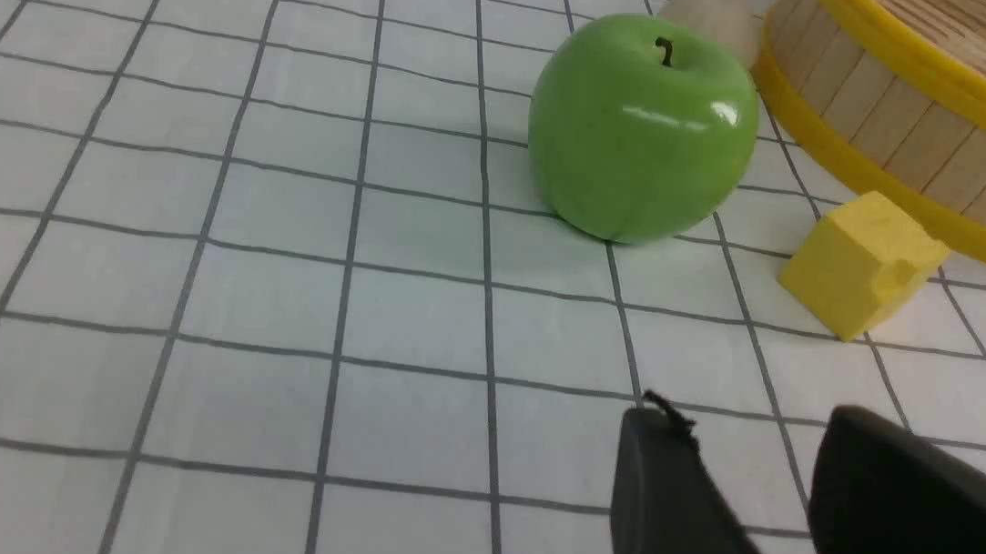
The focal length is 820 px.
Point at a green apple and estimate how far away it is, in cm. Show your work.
Pixel: (644, 125)
Edges: (536, 83), (740, 179)
Apparent span = sqrt((740 - 536)^2 + (179 - 83)^2) = 225 px
True span: about 7.7 cm
Depth = focal length * true span / apparent span = 820 * 7.7 / 225 = 28.1 cm
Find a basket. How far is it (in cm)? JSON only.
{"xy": [872, 116], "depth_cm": 34.8}
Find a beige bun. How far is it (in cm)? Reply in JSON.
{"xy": [712, 17], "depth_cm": 42.0}
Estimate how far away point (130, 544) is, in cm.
19.6
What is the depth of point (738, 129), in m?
0.27
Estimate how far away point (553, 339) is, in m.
0.27
